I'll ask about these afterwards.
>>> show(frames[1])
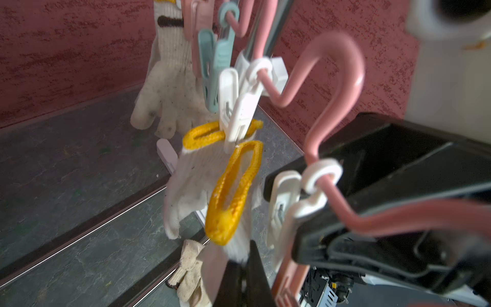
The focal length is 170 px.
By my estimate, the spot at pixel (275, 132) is 26.9 inches from the camera.
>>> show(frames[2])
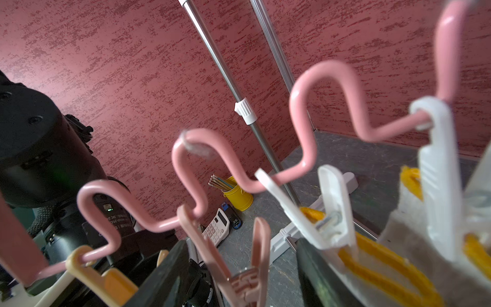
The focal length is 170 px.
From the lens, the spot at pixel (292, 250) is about 20.4 inches away.
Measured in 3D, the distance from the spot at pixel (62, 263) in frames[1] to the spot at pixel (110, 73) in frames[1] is 17.7 inches.
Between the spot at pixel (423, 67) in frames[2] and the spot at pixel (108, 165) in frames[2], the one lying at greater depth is the spot at pixel (108, 165) in frames[2].
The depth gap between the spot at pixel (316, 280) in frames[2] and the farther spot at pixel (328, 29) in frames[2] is 19.1 inches.
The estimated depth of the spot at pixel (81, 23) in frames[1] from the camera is 14.9 inches.
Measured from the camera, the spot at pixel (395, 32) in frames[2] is 16.9 inches away.
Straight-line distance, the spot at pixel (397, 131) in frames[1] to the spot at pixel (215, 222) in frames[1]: 4.3 inches.
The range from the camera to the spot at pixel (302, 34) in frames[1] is 21.0 inches.
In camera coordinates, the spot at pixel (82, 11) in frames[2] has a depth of 20.4 inches.
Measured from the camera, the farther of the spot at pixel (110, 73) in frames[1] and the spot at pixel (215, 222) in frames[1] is the spot at pixel (110, 73) in frames[1].
